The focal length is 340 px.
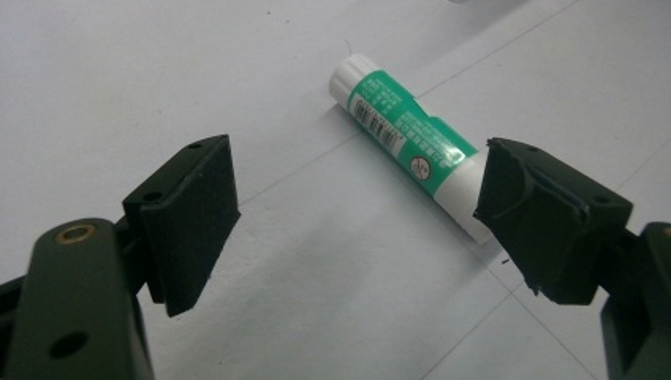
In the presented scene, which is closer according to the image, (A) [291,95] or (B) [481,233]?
(B) [481,233]

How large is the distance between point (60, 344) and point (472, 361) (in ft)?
0.38

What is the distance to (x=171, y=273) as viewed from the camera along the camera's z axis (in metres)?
0.07

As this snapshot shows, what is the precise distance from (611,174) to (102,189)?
223 mm

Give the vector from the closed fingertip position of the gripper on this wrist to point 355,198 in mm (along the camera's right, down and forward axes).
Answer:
(4, 8, 38)

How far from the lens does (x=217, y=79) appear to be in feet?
0.58

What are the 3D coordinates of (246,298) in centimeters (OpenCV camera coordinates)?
(-3.2, 3.9, 12.4)

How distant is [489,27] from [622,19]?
0.274 ft

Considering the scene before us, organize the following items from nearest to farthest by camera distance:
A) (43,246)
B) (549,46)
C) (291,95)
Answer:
1. (43,246)
2. (291,95)
3. (549,46)

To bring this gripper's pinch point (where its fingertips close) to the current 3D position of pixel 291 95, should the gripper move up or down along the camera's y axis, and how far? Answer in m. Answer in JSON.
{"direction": "up", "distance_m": 0.043}

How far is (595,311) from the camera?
123 millimetres

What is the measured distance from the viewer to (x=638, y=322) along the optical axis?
2.52 inches

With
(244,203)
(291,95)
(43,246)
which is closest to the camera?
(43,246)

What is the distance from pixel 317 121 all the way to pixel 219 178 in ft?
0.26

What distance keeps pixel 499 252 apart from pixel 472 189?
3.0 cm

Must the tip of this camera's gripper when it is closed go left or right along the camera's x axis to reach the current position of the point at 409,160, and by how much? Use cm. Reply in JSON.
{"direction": "right", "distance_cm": 2.5}

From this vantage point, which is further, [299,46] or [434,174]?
[299,46]

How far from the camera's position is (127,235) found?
0.07 m

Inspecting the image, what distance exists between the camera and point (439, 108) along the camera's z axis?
170 mm

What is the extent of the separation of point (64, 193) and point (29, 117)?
0.05m

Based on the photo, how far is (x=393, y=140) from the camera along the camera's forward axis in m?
0.14

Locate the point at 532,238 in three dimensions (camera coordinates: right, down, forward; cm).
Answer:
(4.9, 1.2, 8.4)

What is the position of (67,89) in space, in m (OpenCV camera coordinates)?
(-0.136, -0.051, 0.173)

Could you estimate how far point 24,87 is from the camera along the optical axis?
0.17m

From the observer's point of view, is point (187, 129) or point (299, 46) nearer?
point (187, 129)

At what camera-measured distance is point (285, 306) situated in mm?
123

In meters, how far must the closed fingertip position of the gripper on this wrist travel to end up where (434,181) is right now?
0.04
